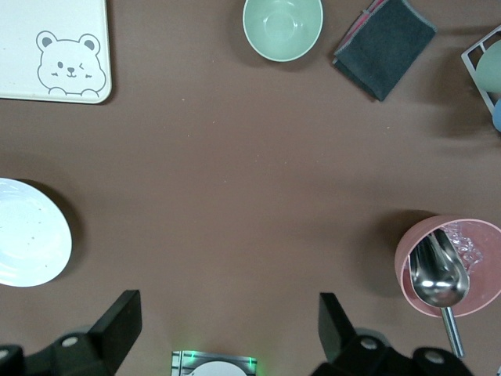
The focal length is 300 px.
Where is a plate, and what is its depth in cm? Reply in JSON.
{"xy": [35, 235], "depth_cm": 60.0}
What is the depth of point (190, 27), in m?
0.501
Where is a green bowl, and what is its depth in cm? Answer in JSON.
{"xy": [282, 29], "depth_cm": 49.2}
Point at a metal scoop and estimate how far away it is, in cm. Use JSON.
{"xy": [439, 276], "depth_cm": 54.8}
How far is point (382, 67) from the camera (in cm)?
50.7
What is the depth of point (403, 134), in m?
0.552
